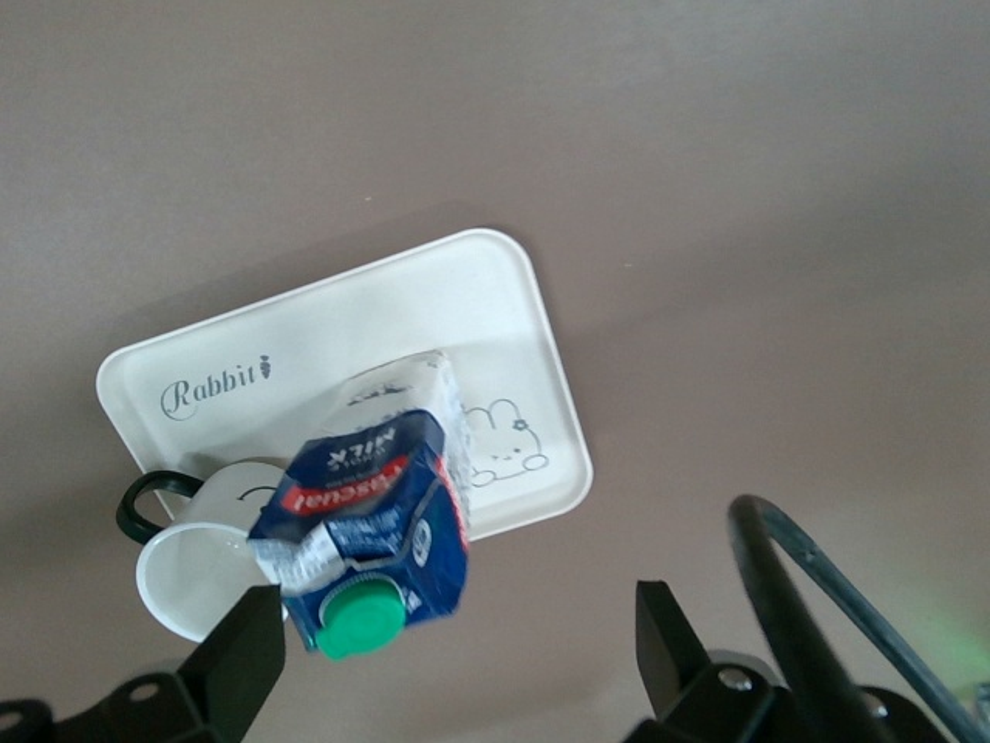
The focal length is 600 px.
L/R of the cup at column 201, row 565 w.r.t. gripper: Left.
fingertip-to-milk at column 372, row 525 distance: 7.4 cm.
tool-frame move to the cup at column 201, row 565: Left by 19.2 cm, down by 10.1 cm, forward by 23.9 cm.
